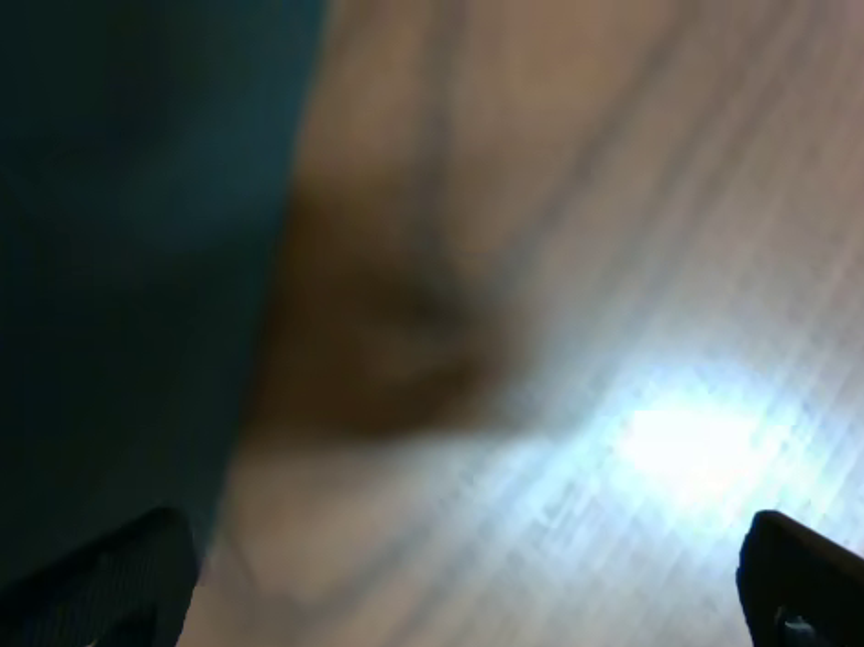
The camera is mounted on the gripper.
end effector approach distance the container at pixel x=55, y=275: 6 centimeters.
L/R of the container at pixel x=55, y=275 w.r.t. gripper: Left.
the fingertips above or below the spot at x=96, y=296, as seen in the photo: Below.
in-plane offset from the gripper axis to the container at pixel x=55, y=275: Left 10 centimeters / up 2 centimeters.
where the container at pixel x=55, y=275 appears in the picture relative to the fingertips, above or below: Above.
